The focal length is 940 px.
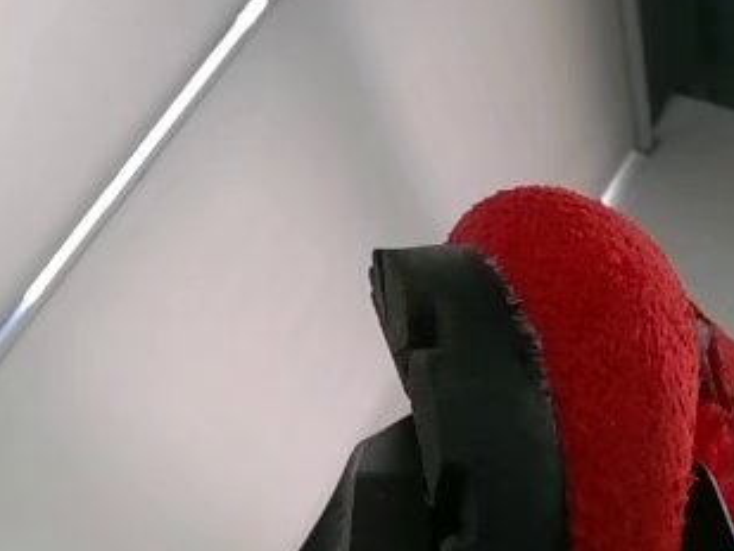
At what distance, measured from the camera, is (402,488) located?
0.073 m

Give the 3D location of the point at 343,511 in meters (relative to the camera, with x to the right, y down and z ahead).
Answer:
(-0.002, 0.018, 0.071)

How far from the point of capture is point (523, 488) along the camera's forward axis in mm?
63

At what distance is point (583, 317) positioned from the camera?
7.0cm

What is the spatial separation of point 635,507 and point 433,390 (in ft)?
0.055

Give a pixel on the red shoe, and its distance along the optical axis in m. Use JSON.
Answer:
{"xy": [604, 416], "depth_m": 0.065}

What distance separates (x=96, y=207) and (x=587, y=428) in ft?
4.003

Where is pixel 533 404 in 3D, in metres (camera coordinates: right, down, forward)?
(0.012, 0.009, 0.066)

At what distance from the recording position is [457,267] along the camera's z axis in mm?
81

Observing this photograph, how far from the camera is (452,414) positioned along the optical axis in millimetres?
67

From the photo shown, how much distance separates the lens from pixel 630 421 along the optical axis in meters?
0.065

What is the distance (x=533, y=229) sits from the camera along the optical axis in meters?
0.080

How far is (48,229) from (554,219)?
118.1cm

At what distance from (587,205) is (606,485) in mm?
27

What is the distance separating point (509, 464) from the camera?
2.52 inches
